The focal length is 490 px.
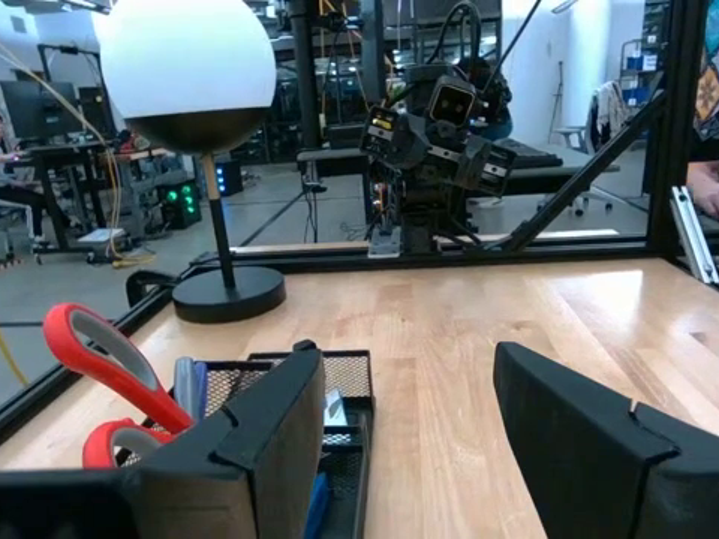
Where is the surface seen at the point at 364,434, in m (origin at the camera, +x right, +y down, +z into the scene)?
(0.003, 0.108, 0.315)

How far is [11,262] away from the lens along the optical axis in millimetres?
4398

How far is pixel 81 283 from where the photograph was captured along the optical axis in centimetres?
369.1

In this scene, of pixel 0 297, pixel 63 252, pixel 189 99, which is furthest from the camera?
pixel 63 252

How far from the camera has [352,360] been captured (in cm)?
39.8

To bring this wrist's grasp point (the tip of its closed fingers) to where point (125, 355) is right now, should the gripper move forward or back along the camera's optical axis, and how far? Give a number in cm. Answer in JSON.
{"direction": "forward", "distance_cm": 10.1}

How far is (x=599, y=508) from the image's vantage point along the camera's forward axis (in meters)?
0.067

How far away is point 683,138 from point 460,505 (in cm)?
62.0

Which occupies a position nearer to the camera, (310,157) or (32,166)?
(310,157)

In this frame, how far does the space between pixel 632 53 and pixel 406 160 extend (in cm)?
474.8

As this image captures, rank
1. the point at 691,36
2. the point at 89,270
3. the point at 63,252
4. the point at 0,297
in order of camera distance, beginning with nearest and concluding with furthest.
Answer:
the point at 691,36 < the point at 0,297 < the point at 89,270 < the point at 63,252

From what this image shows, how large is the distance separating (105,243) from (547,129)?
4284mm

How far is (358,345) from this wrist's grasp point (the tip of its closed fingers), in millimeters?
423

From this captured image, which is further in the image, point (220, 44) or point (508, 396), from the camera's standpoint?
point (220, 44)

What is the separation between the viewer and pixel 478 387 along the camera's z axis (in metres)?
0.432

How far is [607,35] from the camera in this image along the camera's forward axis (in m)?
4.327

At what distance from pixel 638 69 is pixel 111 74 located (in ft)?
16.079

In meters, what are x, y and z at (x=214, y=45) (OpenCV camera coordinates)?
(-0.158, -0.245, 0.530)

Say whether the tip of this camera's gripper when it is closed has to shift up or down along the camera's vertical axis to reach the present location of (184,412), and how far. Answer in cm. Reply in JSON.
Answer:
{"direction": "down", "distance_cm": 5.3}

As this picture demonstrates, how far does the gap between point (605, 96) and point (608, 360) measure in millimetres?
4604

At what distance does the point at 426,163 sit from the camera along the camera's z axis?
580 mm

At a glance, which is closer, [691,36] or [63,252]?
[691,36]

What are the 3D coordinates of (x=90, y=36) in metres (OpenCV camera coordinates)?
(-2.927, -2.537, 5.273)

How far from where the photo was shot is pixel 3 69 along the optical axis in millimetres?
4964

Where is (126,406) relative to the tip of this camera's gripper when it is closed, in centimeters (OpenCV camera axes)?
(-22.5, 10.6, 33.4)

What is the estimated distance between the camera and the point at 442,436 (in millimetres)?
370

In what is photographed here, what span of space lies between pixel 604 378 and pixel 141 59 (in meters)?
0.558
